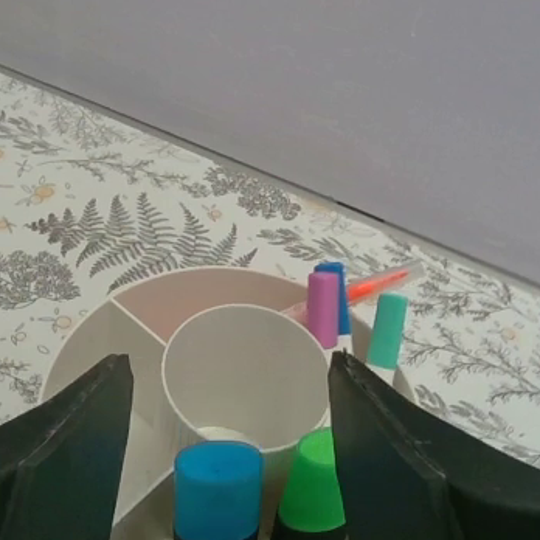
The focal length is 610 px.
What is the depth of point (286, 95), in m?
0.475
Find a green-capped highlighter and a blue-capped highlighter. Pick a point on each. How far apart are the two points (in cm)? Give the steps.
Green-capped highlighter: pixel (308, 531), depth ≈ 19.2 cm
Blue-capped highlighter: pixel (219, 474), depth ≈ 17.3 cm
Gap across the image ≈ 3.6 cm
Depth gap = 19.2 - 17.3 = 1.9 cm
Straight-line distance = sqrt(gap across the image^2 + depth gap^2) = sqrt(3.6^2 + 1.9^2) = 4.1 cm
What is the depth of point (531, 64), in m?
0.392
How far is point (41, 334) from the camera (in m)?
0.356
